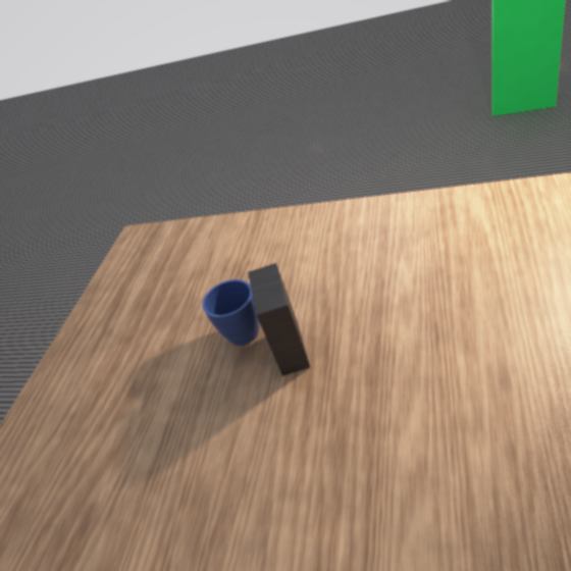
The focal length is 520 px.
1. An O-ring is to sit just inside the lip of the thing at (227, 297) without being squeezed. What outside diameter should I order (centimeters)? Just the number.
7.1
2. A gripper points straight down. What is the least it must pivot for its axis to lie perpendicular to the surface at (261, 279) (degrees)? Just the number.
0
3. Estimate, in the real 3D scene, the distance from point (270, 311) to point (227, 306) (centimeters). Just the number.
18.0
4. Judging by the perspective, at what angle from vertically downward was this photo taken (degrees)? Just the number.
50
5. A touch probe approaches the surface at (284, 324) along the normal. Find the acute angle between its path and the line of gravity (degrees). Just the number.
90
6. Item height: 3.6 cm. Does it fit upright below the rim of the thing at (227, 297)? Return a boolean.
True
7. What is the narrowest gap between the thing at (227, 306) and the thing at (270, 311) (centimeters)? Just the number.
0.9
